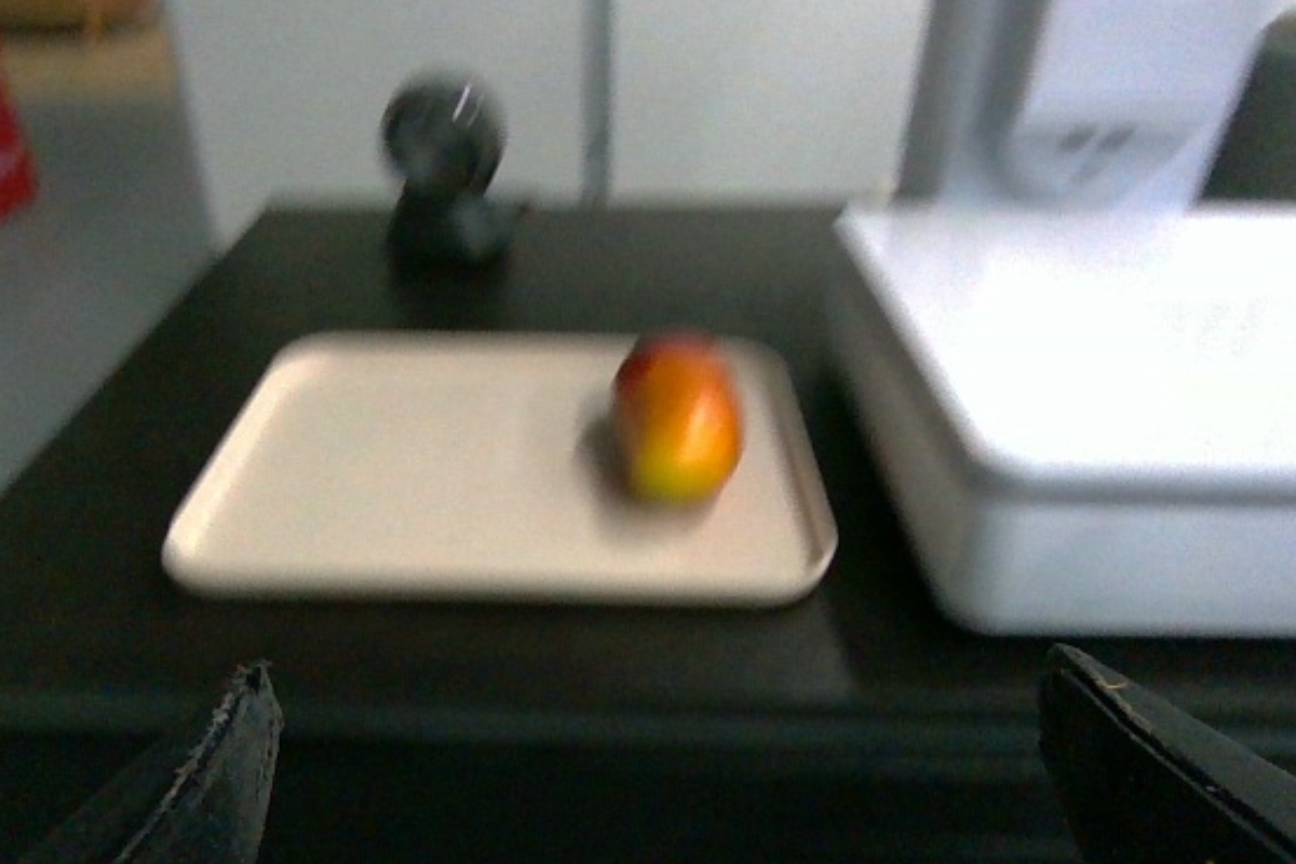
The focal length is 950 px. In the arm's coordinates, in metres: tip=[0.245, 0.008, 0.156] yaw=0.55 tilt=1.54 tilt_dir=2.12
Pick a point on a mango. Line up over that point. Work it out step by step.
Mango: pixel (675, 421)
Where the gripper would land: below the picture
Offset right in the picture ≈ 0.045 m
Offset up in the picture ≈ 0.308 m
Picture right, in the arm's axes = (cos(yaw), sin(yaw)) = (cos(0.55), sin(0.55)) = (0.853, 0.523)
Picture up, in the arm's axes = (-sin(yaw), cos(yaw)) = (-0.523, 0.853)
Move = offset right · picture right + offset up · picture up = 0.045 · (0.853, 0.523) + 0.308 · (-0.523, 0.853) = (-0.123, 0.286) m
New position = tip + move = (0.245, 0.008) + (-0.123, 0.286) = (0.122, 0.294) m
Length of the move = √((-0.123)² + 0.286²) = 0.311 m
Already lined up (within 0.02 m)? 0.311 ≥ 0.02, so no
